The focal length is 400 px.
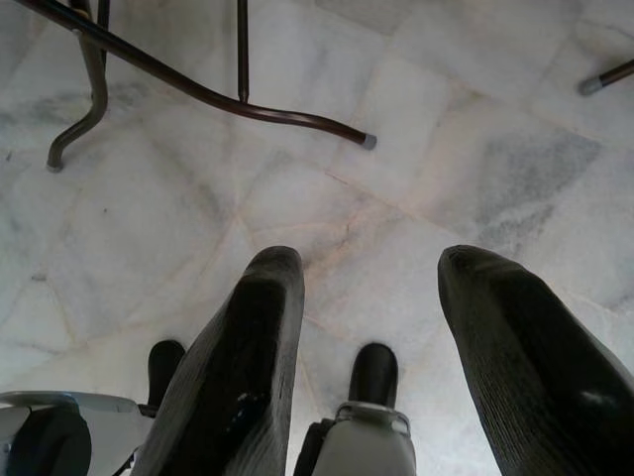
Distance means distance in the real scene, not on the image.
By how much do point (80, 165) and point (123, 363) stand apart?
1.356 ft

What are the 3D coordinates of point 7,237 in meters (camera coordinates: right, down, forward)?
(-0.629, 0.003, 0.808)

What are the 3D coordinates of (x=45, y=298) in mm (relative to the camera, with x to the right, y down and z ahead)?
(-523, 121, 765)

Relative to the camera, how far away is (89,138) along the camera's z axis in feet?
2.741

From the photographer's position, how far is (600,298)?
62.3 centimetres

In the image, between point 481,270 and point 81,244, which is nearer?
point 481,270

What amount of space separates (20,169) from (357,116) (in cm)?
71.5

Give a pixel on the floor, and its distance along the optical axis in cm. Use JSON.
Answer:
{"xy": [475, 128], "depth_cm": 70.7}

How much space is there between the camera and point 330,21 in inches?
31.34

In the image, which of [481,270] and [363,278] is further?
[363,278]

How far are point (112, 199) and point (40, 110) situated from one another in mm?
302

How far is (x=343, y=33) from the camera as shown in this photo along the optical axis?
786mm

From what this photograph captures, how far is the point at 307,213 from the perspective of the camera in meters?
0.717

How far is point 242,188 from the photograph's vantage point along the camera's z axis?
74.6 cm

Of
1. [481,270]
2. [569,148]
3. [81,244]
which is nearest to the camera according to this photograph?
[481,270]

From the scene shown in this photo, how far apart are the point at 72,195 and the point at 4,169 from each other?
0.189 meters

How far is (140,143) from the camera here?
80.9cm

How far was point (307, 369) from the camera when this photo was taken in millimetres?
660
